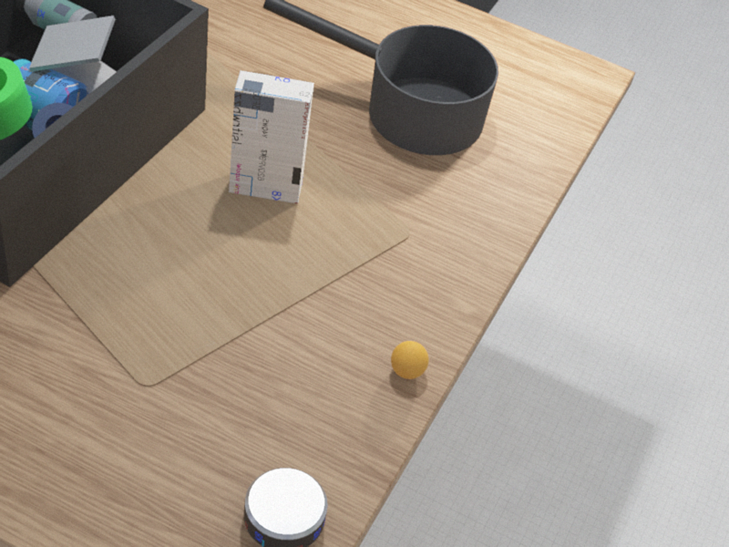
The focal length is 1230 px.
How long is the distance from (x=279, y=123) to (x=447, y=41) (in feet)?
1.198

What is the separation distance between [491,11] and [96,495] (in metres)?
2.294

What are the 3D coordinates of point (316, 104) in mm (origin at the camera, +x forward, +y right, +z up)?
(1740, -67, 238)

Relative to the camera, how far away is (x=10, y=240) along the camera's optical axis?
55.24 inches

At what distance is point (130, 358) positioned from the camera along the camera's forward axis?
1402mm

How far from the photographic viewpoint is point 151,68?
59.61 inches

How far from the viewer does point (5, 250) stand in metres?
1.402

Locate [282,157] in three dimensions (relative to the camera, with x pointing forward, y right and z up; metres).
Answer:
(1.543, -0.103, 0.145)

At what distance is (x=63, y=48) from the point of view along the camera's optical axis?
61.21 inches

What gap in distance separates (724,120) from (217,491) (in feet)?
7.125

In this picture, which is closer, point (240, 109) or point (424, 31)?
point (240, 109)

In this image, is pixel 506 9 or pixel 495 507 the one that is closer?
pixel 495 507

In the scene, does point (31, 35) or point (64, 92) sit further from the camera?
point (31, 35)

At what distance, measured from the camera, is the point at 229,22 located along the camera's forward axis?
1841mm

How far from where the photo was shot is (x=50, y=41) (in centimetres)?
157.4

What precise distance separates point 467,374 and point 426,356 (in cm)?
105.6

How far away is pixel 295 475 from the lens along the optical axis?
1287mm

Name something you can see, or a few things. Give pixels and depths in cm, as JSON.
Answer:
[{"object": "ball", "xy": [409, 359], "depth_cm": 140.3}, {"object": "box", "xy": [270, 136], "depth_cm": 151.9}]
